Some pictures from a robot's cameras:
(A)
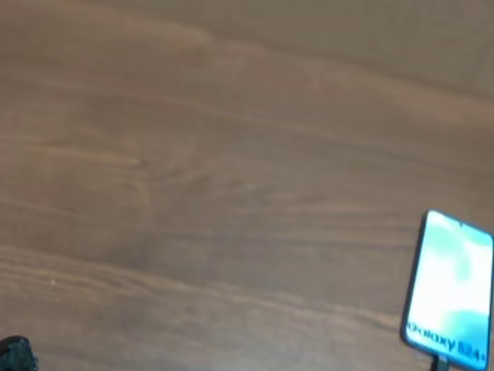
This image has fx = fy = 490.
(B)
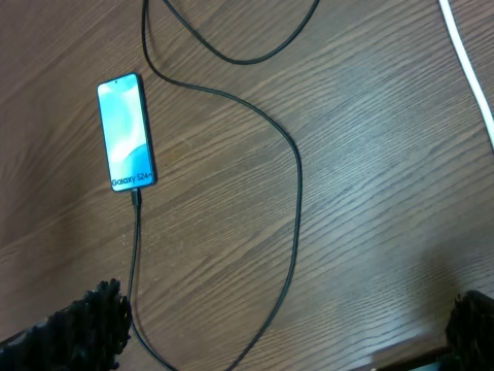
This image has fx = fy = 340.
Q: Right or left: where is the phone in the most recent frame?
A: Left
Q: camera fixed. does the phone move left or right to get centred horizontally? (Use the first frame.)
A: Left
